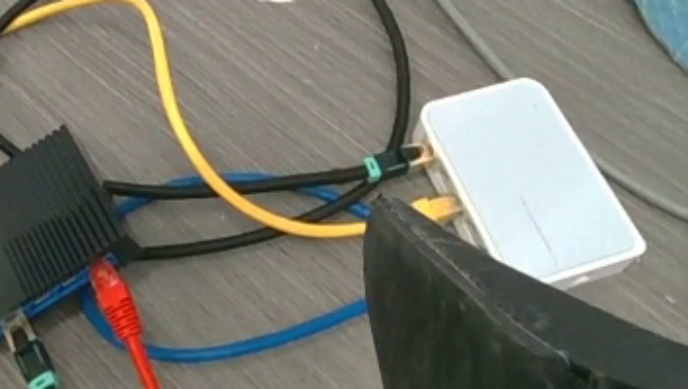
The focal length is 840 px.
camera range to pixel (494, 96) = 44.6 centimeters
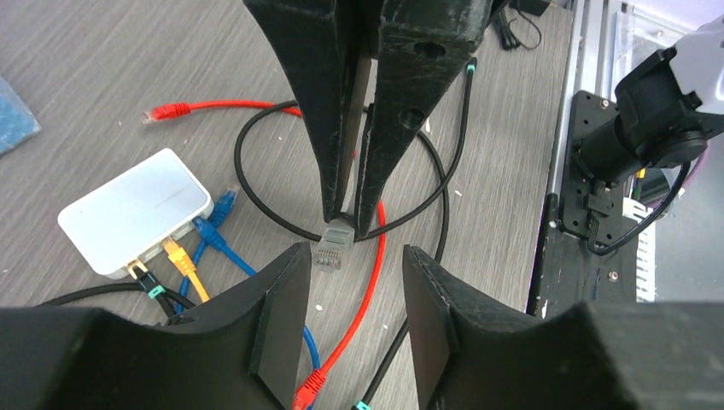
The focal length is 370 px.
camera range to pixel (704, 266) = 41.2 centimeters
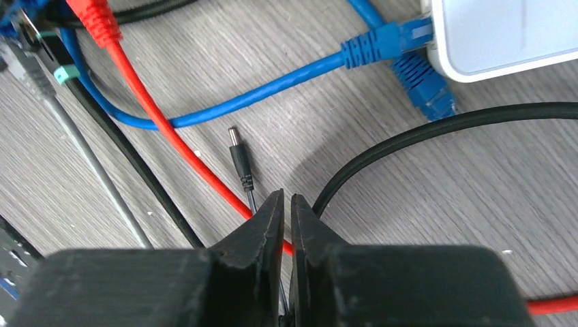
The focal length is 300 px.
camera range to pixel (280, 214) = 12.1 centimeters
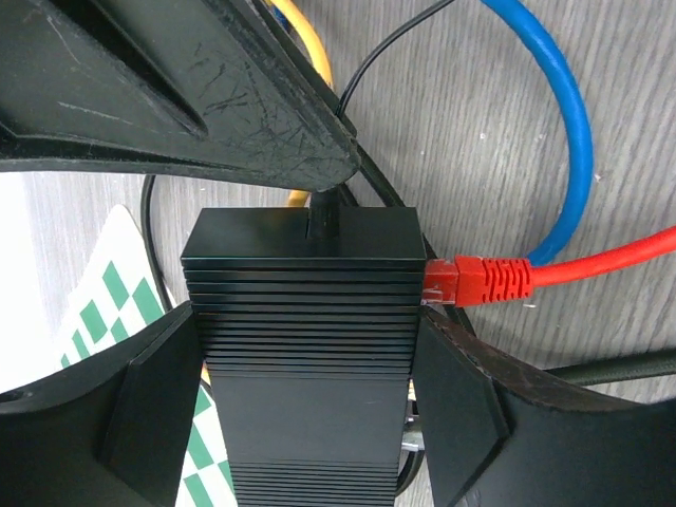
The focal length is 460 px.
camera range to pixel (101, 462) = 7.1 centimeters
